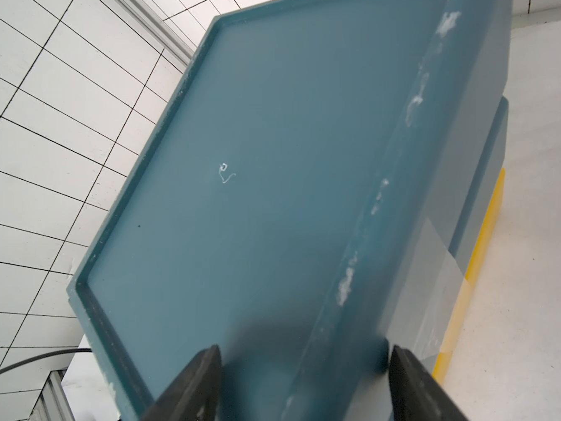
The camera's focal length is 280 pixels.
**Question:** Guess how far point (160, 19) is from the lens. Use cm.
**Answer:** approximately 66.7 cm

**Question:** What's the range from the camera to point (390, 245)? Use cm.
**Answer:** approximately 7.6 cm

**Question:** Can you tell me whether point (532, 324) or point (156, 15) is closer to the camera?
**Answer:** point (532, 324)

**Question:** How long would a straight line from point (401, 214) to point (160, 19) be? Use cm.
**Answer:** approximately 78.1 cm

**Question:** what is distance of point (322, 30) to the camera
Use cm.
**Answer:** approximately 13.6 cm

**Question:** How much farther away does point (529, 254) sit than point (401, 214)? Use cm.
**Answer:** approximately 15.0 cm

